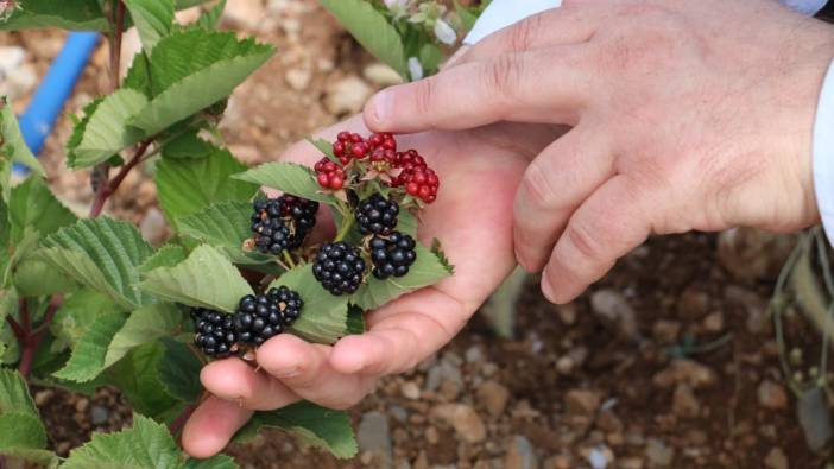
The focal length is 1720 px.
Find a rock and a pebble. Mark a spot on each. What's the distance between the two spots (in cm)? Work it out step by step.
Rock: at (686, 375), depth: about 91.0 cm
Pebble: at (461, 420), depth: about 84.8 cm
Gap across the image: about 12.1 cm
Depth gap = 91.0 - 84.8 = 6.2 cm
Straight-line distance = sqrt(gap across the image^2 + depth gap^2) = sqrt(12.1^2 + 6.2^2) = 13.6 cm
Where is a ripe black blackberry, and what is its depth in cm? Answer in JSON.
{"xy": [266, 315], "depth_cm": 60.9}
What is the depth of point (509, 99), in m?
0.677
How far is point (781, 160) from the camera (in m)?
0.647
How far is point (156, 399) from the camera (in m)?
0.681
